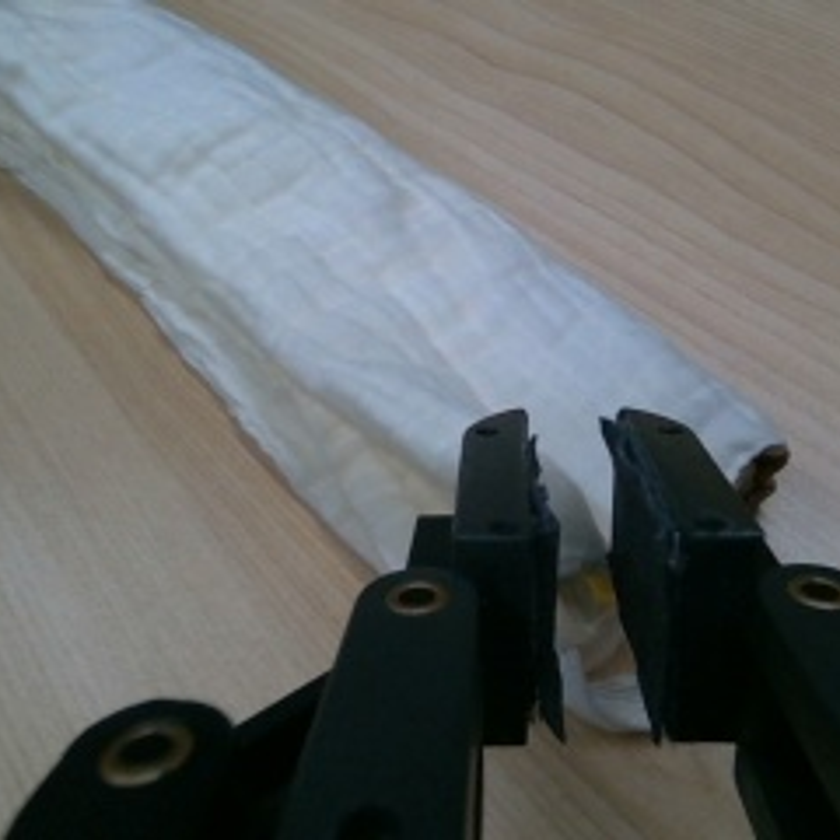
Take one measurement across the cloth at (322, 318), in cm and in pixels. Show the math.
Actual size ≈ 7.3 cm
Edges: (242, 427), (432, 171)
Apparent size = √((432 - 242)² + (427 - 171)²) = 319 px
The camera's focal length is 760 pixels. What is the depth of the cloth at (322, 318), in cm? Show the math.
Distance from the camera = focal length · actual size / apparent size = 760 · 7.3 / 319 = 17.4 cm
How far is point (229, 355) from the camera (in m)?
0.173
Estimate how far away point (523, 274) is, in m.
0.161
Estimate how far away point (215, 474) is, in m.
0.164
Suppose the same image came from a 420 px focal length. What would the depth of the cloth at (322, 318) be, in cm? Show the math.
Distance from the camera = focal length · actual size / apparent size = 420 · 7.3 / 319 = 9.6 cm
